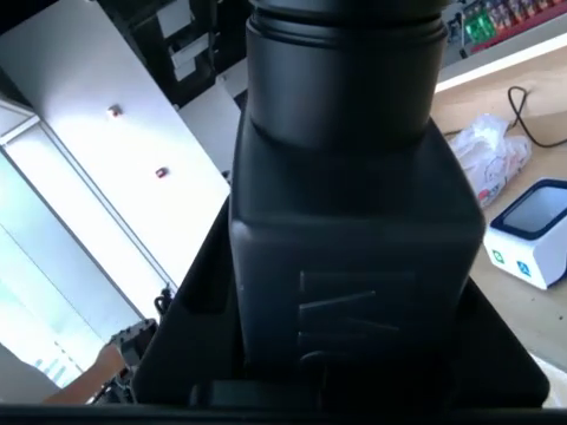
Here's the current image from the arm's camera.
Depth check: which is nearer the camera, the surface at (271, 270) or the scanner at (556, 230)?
The surface at (271, 270) sits closer.
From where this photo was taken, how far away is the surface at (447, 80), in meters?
Its depth is about 0.876m.
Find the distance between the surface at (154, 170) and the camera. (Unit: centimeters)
It's 346.0cm away.
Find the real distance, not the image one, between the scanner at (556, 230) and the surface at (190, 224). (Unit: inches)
I'd say 132.8in.
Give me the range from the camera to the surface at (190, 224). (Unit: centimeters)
The depth is 356.0cm.
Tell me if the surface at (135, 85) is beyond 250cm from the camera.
yes
